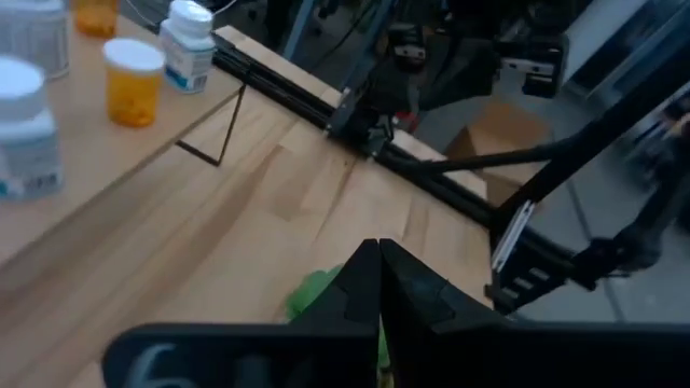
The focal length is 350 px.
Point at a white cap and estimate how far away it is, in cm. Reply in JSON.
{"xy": [23, 93], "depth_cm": 20.2}
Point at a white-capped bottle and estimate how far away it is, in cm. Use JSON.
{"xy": [32, 17], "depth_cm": 27.6}
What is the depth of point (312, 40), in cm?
285.9
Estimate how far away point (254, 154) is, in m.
0.595
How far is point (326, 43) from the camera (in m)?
2.955
